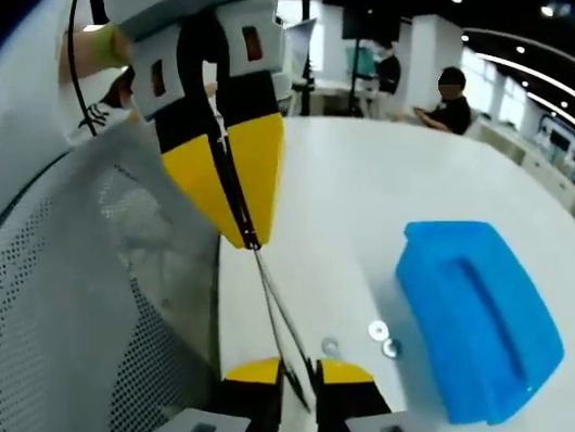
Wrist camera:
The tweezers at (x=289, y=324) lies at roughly 6 in from the camera.
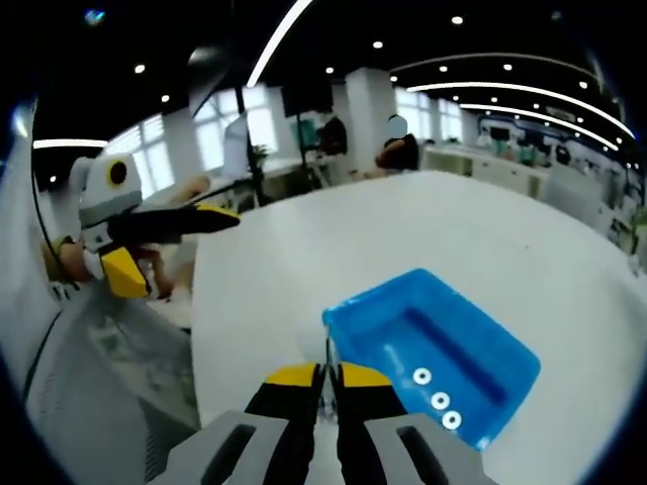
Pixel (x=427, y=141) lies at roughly 168 in from the camera.
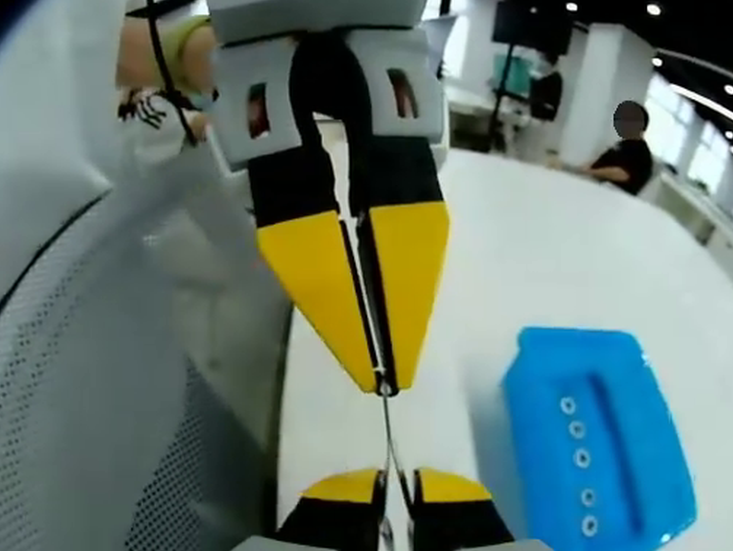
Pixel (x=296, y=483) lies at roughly 6 in from the camera.
